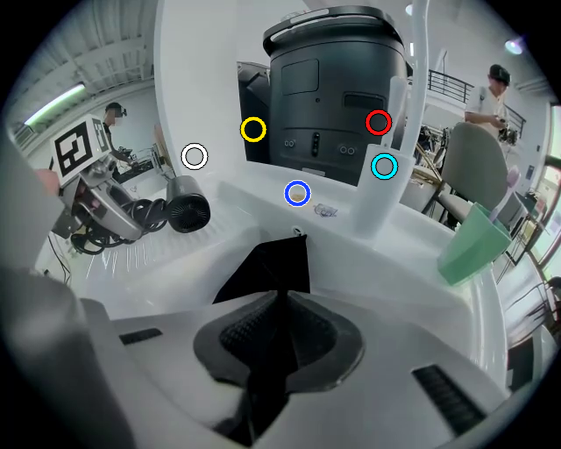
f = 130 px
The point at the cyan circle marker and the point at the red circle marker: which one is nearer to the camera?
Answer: The point at the cyan circle marker is closer.
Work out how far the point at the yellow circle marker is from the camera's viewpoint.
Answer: Close to 58.1 cm.
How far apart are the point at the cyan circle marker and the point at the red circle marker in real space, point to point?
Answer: Straight line: 34.6 cm.
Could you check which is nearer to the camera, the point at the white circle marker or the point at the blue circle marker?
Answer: Closer: the point at the blue circle marker
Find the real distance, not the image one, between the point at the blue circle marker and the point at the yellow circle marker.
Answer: 55.9 cm or so.
